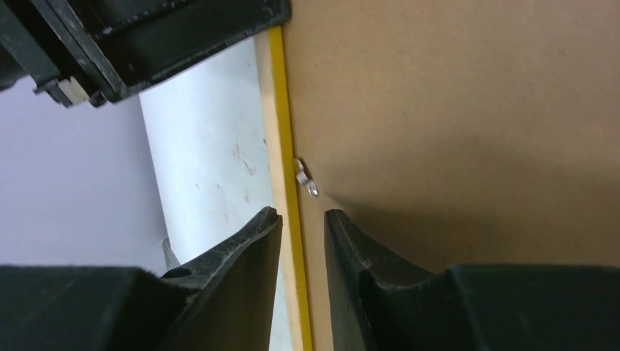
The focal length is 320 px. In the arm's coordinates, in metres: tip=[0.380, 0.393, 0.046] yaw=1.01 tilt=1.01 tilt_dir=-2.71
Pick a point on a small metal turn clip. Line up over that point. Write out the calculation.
Small metal turn clip: at (304, 179)
Where the gripper would land: (330, 203)
Error right in the image ≈ -0.018 m
Error up in the image ≈ 0.006 m
Image right, in the arm's axes = (cos(yaw), sin(yaw)) = (cos(1.01), sin(1.01)) = (0.532, 0.847)
Image up, in the arm's axes = (-sin(yaw), cos(yaw)) = (-0.847, 0.532)
Move = error right × image right + error up × image up = -0.018 × (0.532, 0.847) + 0.006 × (-0.847, 0.532) = (-0.015, -0.012) m
Target = tip + move = (0.380, 0.393) + (-0.015, -0.012) = (0.365, 0.381) m
Length of the move = √((-0.015)² + (-0.012)²) = 0.019 m
Lined up before the move (within 0.02 m)? 0.019 < 0.02, so yes
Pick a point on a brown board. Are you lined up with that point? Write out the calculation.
Brown board: at (455, 94)
Where the gripper would land: (330, 203)
Error right in the image ≈ 0.056 m
Error up in the image ≈ 0.060 m
Image right, in the arm's axes = (cos(yaw), sin(yaw)) = (cos(1.01), sin(1.01)) = (0.532, 0.847)
Image up, in the arm's axes = (-sin(yaw), cos(yaw)) = (-0.847, 0.532)
Move = error right × image right + error up × image up = 0.056 × (0.532, 0.847) + 0.060 × (-0.847, 0.532) = (-0.021, 0.079) m
Target = tip + move = (0.380, 0.393) + (-0.021, 0.079) = (0.359, 0.472) m
Length of the move = √((-0.021)² + 0.079²) = 0.082 m
Lined up (within 0.02 m)? 0.082 ≥ 0.02, so no
